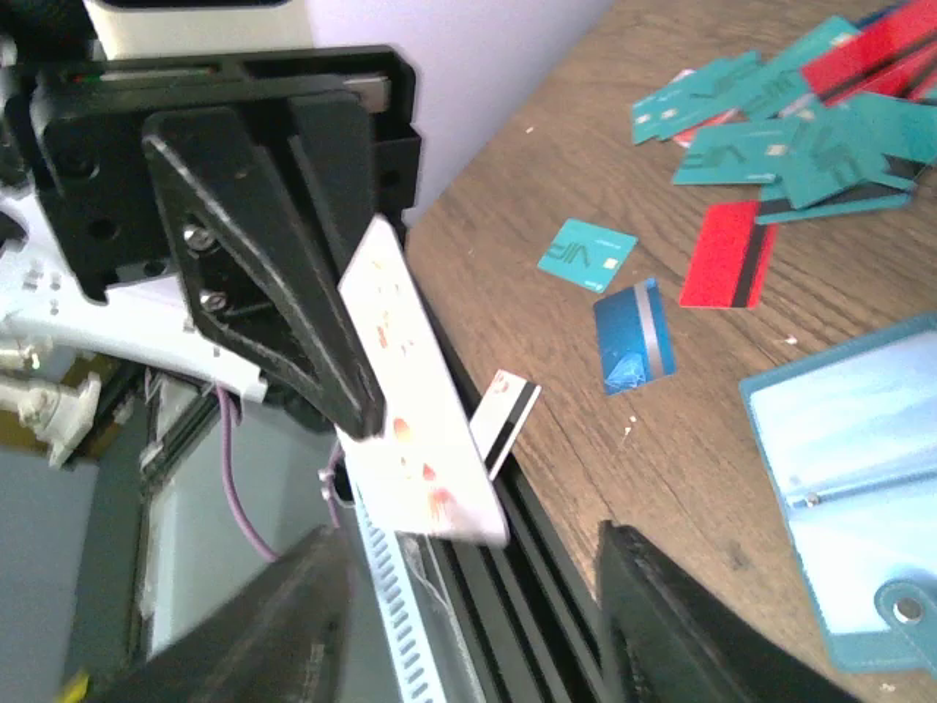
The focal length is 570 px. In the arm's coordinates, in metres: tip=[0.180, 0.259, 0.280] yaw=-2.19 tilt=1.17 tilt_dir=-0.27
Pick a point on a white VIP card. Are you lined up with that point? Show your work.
White VIP card: pixel (417, 475)
Going straight down, the gripper lands at: (475, 557)
Offset right in the picture ≈ -0.015 m
Offset up in the picture ≈ 0.019 m
Picture right, in the arm's axes = (cos(yaw), sin(yaw)) = (cos(-2.19), sin(-2.19)) = (-0.580, -0.814)
Picture up, in the arm's axes = (-sin(yaw), cos(yaw)) = (0.814, -0.580)
Move = offset right × picture right + offset up × picture up = -0.015 × (-0.580, -0.814) + 0.019 × (0.814, -0.580) = (0.024, 0.001) m
Goal = tip + move = (0.180, 0.259) + (0.024, 0.001) = (0.204, 0.260) m
Distance to move = √(0.024² + 0.001²) = 0.024 m
Lined up (within 0.02 m)? 0.024 ≥ 0.02, so no
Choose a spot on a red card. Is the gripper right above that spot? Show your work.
Red card: pixel (729, 259)
Going straight down, the gripper lands at: (475, 557)
Offset right in the picture ≈ 0.019 m
Offset up in the picture ≈ 0.257 m
Picture right, in the arm's axes = (cos(yaw), sin(yaw)) = (cos(-2.19), sin(-2.19)) = (-0.580, -0.814)
Picture up, in the arm's axes = (-sin(yaw), cos(yaw)) = (0.814, -0.580)
Move = offset right × picture right + offset up × picture up = 0.019 × (-0.580, -0.814) + 0.257 × (0.814, -0.580) = (0.198, -0.165) m
Goal = tip + move = (0.180, 0.259) + (0.198, -0.165) = (0.378, 0.094) m
Distance to move = √(0.198² + (-0.165)²) = 0.258 m
Lined up (within 0.02 m)? 0.258 ≥ 0.02, so no
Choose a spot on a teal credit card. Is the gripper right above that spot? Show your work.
Teal credit card: pixel (740, 153)
Going straight down, the gripper lands at: (475, 557)
Offset right in the picture ≈ 0.051 m
Offset up in the picture ≈ 0.343 m
Picture right, in the arm's axes = (cos(yaw), sin(yaw)) = (cos(-2.19), sin(-2.19)) = (-0.580, -0.814)
Picture up, in the arm's axes = (-sin(yaw), cos(yaw)) = (0.814, -0.580)
Move = offset right × picture right + offset up × picture up = 0.051 × (-0.580, -0.814) + 0.343 × (0.814, -0.580) = (0.250, -0.240) m
Goal = tip + move = (0.180, 0.259) + (0.250, -0.240) = (0.430, 0.019) m
Distance to move = √(0.250² + (-0.240)²) = 0.347 m
Lined up (within 0.02 m)? 0.347 ≥ 0.02, so no
